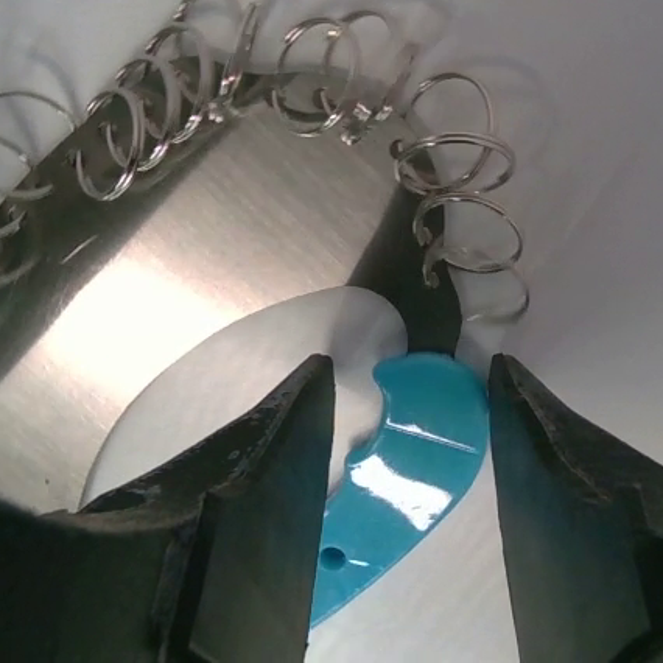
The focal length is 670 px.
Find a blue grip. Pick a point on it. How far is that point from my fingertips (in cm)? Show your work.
Where the fingertips would meet: pixel (408, 367), depth ~ 14.9 cm
Blue grip: pixel (413, 469), depth ~ 15.3 cm
Forward = object depth - fingertip depth = 15.3 - 14.9 = 0.4 cm
Right of the fingertips ~ 0.1 cm
Down from the fingertips ~ 2.4 cm
Straight-line distance = sqrt(forward**2 + right**2 + down**2) = sqrt(0.4**2 + 0.1**2 + 2.4**2) = 2.4 cm
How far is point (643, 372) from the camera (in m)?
0.149
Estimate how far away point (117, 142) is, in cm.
13.9
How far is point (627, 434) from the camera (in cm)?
15.4
